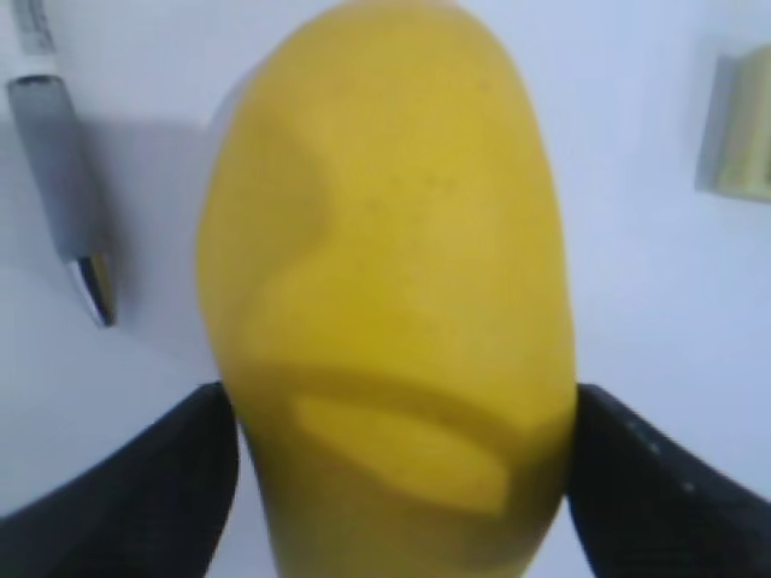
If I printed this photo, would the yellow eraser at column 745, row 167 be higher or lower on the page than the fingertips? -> higher
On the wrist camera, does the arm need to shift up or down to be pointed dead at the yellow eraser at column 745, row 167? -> up
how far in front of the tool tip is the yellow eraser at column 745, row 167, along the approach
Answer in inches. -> 1.1in
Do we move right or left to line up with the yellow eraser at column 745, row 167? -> right
